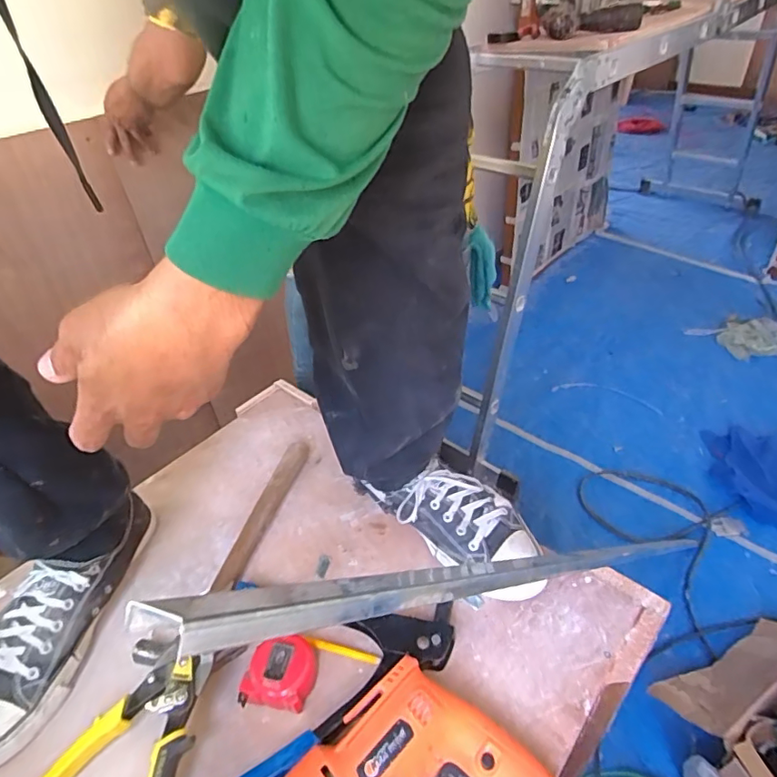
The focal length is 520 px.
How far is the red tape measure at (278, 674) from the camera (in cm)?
50.9
